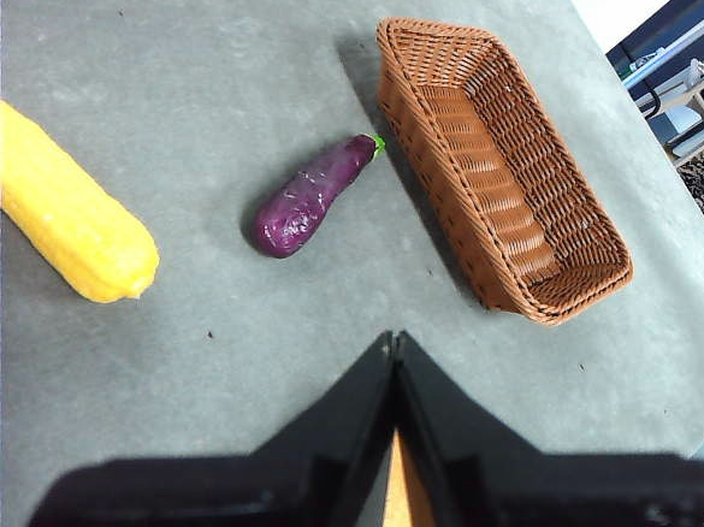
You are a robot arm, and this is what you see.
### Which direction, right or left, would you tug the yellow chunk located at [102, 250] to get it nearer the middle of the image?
right

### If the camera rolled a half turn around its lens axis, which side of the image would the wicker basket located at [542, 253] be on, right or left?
left

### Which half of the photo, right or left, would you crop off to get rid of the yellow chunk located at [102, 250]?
left

